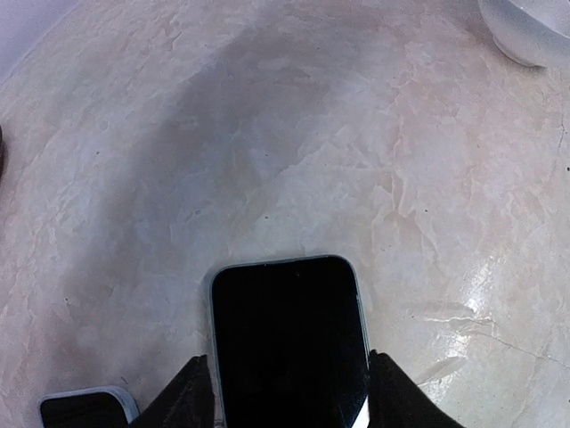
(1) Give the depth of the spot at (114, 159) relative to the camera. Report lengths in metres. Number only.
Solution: 0.200
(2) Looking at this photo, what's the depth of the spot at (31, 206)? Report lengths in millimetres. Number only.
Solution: 193
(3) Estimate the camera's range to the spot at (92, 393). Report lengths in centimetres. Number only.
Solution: 13.0
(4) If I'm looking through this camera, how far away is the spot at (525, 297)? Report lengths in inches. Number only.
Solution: 5.6
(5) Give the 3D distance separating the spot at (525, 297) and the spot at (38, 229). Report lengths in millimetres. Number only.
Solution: 331
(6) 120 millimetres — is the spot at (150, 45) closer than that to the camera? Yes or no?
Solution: no
